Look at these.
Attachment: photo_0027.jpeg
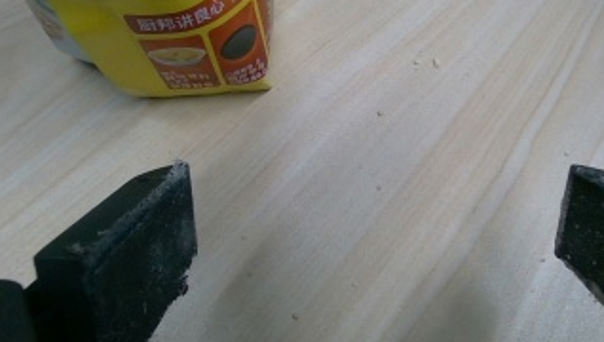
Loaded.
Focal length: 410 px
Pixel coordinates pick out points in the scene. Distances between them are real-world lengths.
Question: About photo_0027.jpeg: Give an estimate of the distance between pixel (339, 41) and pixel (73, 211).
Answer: I'd say 11.0 cm.

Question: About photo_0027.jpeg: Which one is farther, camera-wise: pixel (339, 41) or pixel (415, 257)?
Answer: Looks like pixel (339, 41).

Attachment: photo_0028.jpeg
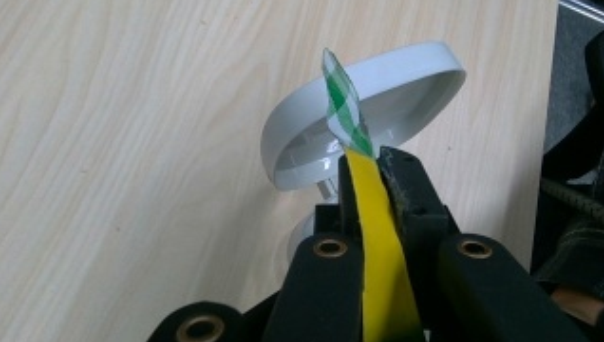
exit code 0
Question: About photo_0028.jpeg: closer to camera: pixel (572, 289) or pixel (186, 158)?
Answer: Pixel (572, 289) is in front.

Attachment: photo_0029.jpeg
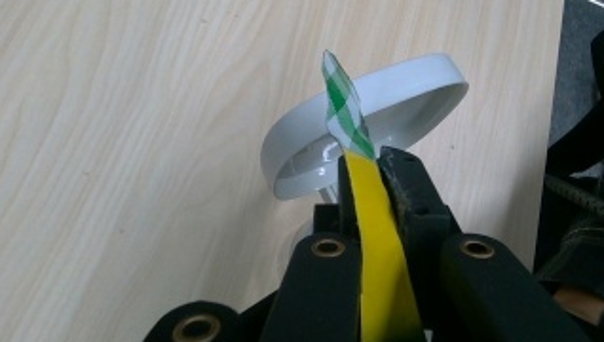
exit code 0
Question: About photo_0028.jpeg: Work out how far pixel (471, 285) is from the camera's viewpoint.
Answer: 6.1 cm or so.

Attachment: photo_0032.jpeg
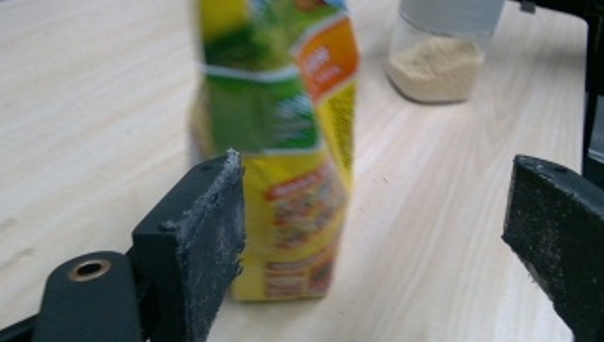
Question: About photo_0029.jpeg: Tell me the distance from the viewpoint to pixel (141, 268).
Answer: Looks like 27.1 cm.

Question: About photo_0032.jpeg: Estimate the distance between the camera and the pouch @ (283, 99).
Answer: About 13.4 cm from the camera.

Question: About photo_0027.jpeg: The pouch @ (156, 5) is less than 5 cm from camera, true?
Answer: No

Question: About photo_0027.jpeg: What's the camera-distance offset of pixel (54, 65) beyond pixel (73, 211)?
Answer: Just about 2.8 cm.

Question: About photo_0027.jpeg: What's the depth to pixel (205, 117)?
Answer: I'd say 14.7 cm.

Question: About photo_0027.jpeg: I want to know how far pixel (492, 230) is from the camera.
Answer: Roughly 12.4 cm from the viewpoint.

